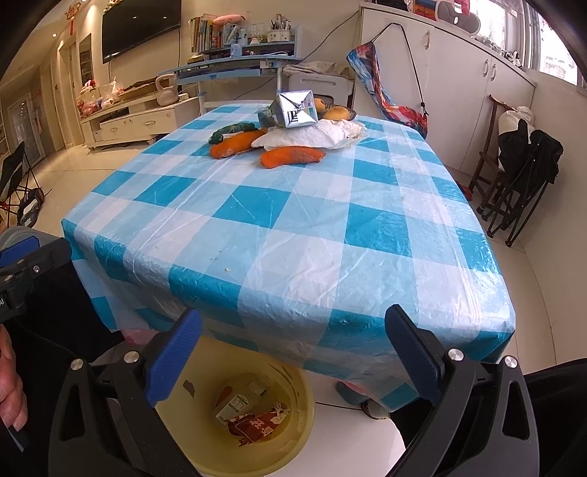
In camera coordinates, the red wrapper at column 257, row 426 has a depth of 32.8 centimeters.
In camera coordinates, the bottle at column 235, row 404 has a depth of 35.0 centimeters.
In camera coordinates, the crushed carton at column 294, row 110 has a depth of 22.3 centimeters.
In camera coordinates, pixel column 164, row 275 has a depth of 13.8 centimeters.
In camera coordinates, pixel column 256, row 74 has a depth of 88.0 centimeters.
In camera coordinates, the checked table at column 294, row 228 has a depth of 17.2 centimeters.
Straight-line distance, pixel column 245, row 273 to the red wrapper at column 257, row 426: 38.0 centimeters.
